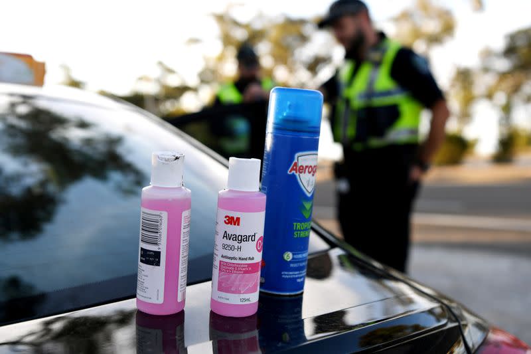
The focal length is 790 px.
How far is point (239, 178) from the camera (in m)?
0.708
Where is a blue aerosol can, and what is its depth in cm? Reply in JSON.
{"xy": [290, 186], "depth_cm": 76.1}
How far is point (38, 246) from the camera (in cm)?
74.5
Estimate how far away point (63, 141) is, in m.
0.890
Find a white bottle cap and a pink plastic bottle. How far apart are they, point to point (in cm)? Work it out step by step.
White bottle cap: pixel (167, 169), depth ≈ 68.8 cm
Pink plastic bottle: pixel (163, 238), depth ≈ 68.2 cm
Difference in the image plane ≈ 6.0 cm
Depth difference = 68.8 - 68.2 = 0.6 cm
Distance = √(difference in the image plane² + depth difference²) = √(6.0² + 0.6²) = 6.0 cm
